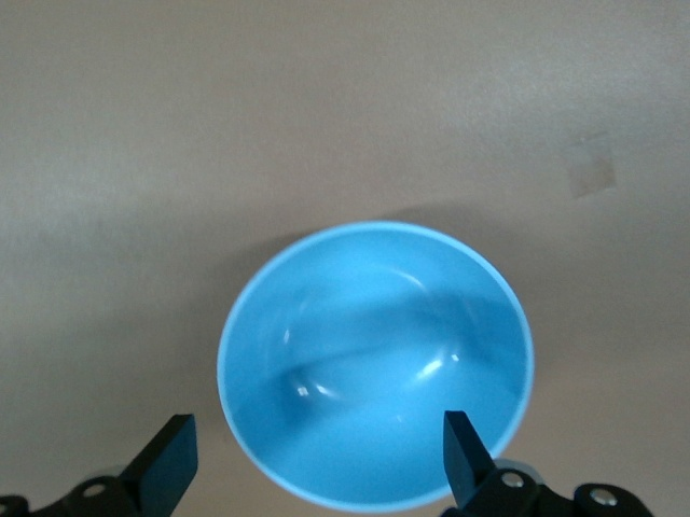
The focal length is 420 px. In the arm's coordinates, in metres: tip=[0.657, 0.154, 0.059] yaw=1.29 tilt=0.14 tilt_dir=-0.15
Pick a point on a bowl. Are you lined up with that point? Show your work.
Bowl: pixel (375, 364)
Spot straight below the gripper: (326, 355)
Gap right in the image ≈ 0.026 m
Gap up in the image ≈ -0.006 m
Image right, in the arm's axes = (cos(yaw), sin(yaw)) = (cos(1.29), sin(1.29)) = (0.277, 0.961)
Image up, in the arm's axes = (-sin(yaw), cos(yaw)) = (-0.961, 0.277)
Move = gap right × image right + gap up × image up = 0.026 × (0.277, 0.961) + (-0.006) × (-0.961, 0.277) = (0.013, 0.023) m
Target = tip + move = (0.657, 0.154) + (0.013, 0.023) = (0.670, 0.177) m
Distance to move = √(0.013² + 0.023²) = 0.026 m
Lined up (within 0.02 m)? 0.026 ≥ 0.02, so no
